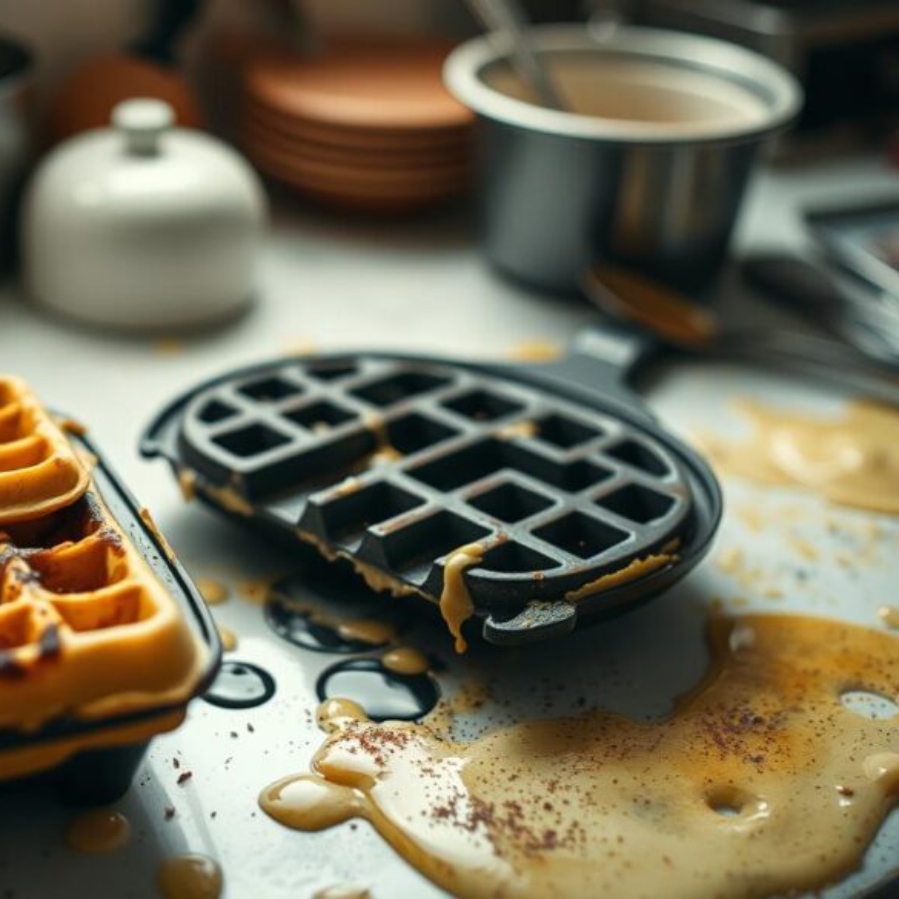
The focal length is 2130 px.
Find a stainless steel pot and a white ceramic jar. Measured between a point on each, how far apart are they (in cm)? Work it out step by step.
Stainless steel pot: pixel (618, 157), depth ≈ 106.4 cm
White ceramic jar: pixel (145, 223), depth ≈ 105.1 cm
Difference across the image ≈ 23.9 cm
Depth difference = 106.4 − 105.1 = 1.3 cm
Distance = √(difference across the image² + depth difference²) = √(23.9² + 1.3²) = 23.9 cm
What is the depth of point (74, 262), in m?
1.08
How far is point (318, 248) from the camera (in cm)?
122.3
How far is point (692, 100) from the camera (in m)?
1.17
